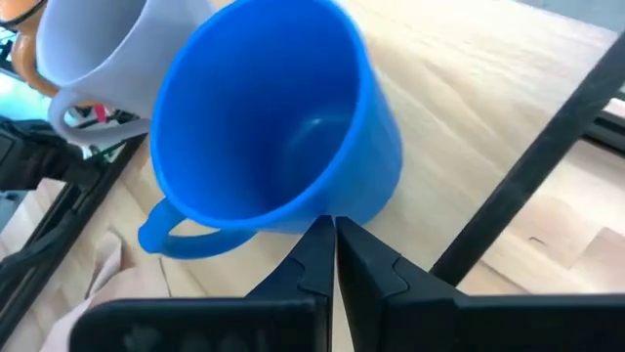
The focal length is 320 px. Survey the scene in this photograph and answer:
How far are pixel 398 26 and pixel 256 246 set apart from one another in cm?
26.9

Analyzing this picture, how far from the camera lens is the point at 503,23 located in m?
0.163

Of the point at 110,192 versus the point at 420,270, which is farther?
the point at 110,192

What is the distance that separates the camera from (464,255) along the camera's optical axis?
0.122 m

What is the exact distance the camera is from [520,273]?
258 mm

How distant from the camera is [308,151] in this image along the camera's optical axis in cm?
19.1

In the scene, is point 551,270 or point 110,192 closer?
point 551,270

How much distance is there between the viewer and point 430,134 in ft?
0.543

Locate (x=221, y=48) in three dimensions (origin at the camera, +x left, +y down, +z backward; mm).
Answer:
(40, -57, -142)

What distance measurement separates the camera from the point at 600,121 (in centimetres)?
24.7

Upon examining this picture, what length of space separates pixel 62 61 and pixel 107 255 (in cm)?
35.3

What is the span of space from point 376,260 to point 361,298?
0.037 feet

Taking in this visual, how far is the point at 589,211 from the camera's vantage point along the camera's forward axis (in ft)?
0.817

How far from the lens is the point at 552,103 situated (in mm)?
146

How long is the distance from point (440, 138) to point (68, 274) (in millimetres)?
571

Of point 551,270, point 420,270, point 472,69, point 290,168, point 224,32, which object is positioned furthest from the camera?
point 551,270

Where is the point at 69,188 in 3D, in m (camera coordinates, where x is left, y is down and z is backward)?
(0.380, 0.018, -0.496)

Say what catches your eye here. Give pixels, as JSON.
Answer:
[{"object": "bright blue mug", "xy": [273, 127]}]
